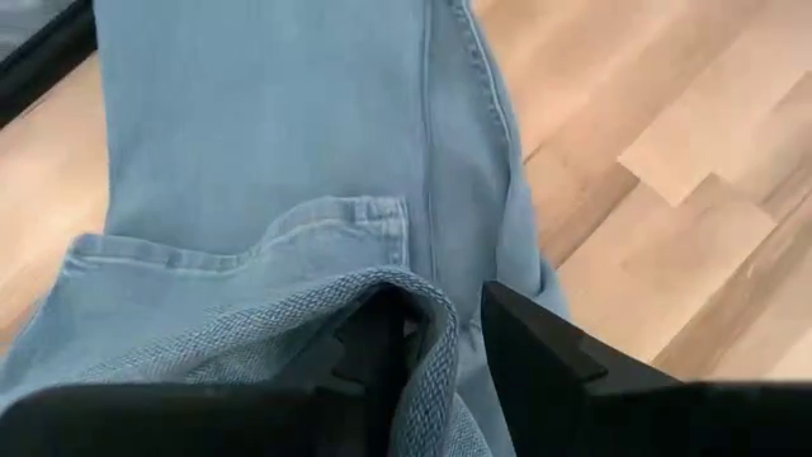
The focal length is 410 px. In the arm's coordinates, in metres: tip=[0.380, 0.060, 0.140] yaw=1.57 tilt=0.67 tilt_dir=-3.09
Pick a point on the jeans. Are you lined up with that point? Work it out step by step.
Jeans: pixel (317, 179)
Where the gripper would land, going straight down: (438, 338)
Gap right in the picture ≈ -0.067 m
Gap up in the picture ≈ 0.086 m
Picture right, in the arm's axes = (cos(yaw), sin(yaw)) = (cos(1.57), sin(1.57)) = (0.001, 1.000)
Picture up, in the arm's axes = (-sin(yaw), cos(yaw)) = (-1.000, 0.001)
Move = gap right × picture right + gap up × picture up = -0.067 × (0.001, 1.000) + 0.086 × (-1.000, 0.001) = (-0.086, -0.067) m
Target = tip + move = (0.380, 0.060) + (-0.086, -0.067) = (0.294, -0.007) m
Distance to move = √((-0.086)² + (-0.067)²) = 0.109 m
Lined up (within 0.02 m)? 0.109 ≥ 0.02, so no
